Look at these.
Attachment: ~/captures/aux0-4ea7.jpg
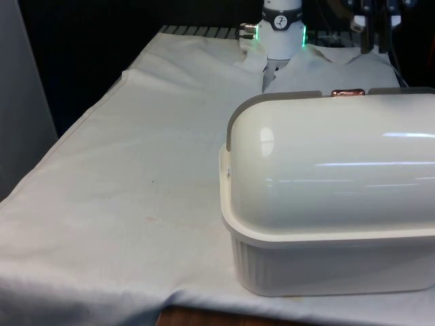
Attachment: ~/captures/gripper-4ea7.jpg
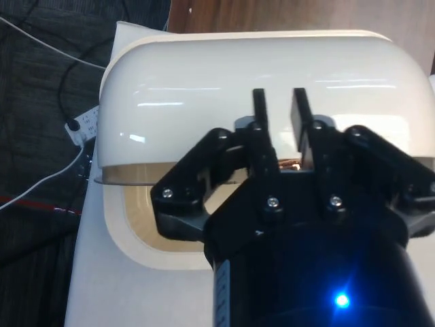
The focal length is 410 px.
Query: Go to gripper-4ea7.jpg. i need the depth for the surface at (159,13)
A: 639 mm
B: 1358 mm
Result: B
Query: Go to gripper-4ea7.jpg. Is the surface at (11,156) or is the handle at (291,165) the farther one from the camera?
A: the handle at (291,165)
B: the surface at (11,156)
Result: B
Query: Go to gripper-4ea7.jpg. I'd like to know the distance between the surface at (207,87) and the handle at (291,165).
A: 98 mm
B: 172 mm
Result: A
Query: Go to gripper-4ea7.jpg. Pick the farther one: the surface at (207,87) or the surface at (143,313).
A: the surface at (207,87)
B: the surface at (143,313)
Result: B
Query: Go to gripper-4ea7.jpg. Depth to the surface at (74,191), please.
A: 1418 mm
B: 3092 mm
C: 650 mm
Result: A
